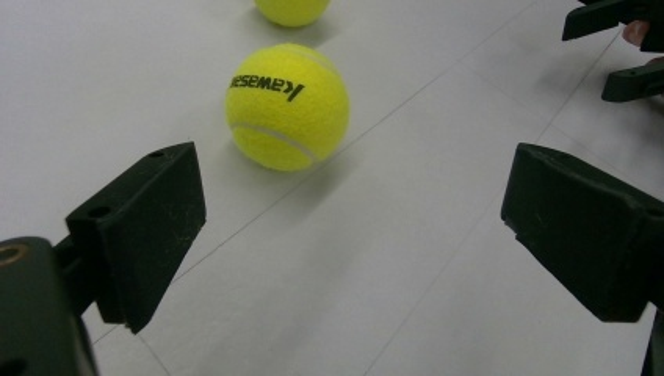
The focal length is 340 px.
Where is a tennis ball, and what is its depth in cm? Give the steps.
Location: (287, 96)
Endpoints: (287, 44), (287, 169)
Size in pixels = 169 − 44 = 125 px
True size ≈ 6.1 cm
Depth = focal length × true size / size in pixels = 340 × 6.1 / 125 = 16.6 cm
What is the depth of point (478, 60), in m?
0.308
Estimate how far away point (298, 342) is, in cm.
15.6
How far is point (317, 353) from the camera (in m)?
0.155
